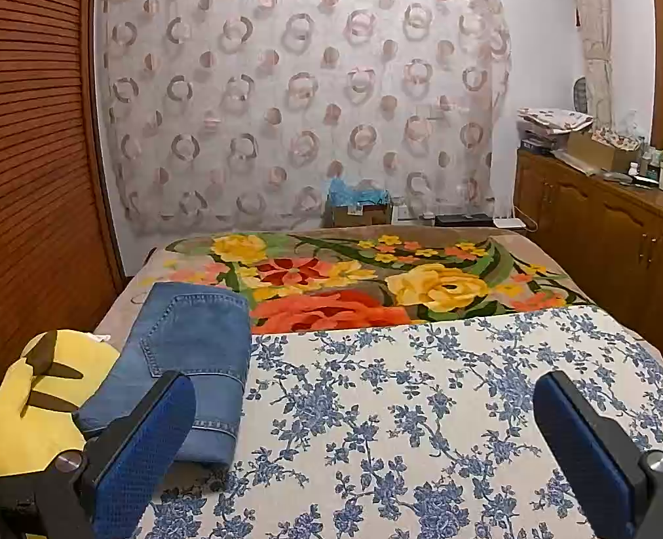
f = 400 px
Give the depth of the blue-and-white floral cloth located at (405, 445) relative to the camera. Roughly is fine.
Answer:
0.3 meters
Could you estimate how far the spot at pixel (520, 217) is from the camera? Roughly is fine.
Answer:
2.2 meters
Find a flowered blanket and give the pixel.
Answer:
(374, 275)
Give a pixel on the yellow plush toy, and its distance along the optical axis in metres.
Answer:
(33, 406), 0.5 meters
